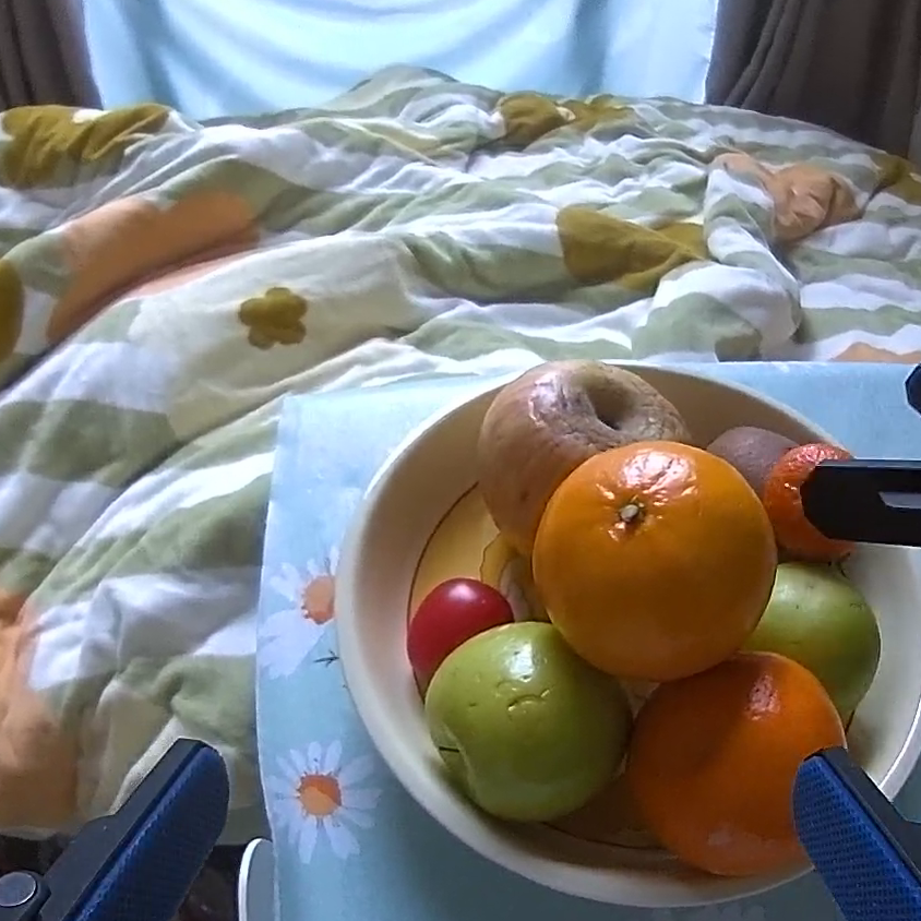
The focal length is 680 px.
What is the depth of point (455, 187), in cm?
71.1
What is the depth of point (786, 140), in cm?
95.6
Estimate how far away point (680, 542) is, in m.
0.140
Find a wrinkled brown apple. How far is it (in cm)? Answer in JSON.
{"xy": [563, 411], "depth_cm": 19.6}
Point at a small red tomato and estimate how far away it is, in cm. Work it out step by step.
Pixel: (461, 609)
Endpoints: (407, 654), (494, 588)
Size in the image = √((494 - 407)² + (654 - 588)²) = 109 px
Physical size ≈ 3.4 cm
Depth = focal length × physical size / size in the image = 680 × 3.4 / 109 = 21.2 cm
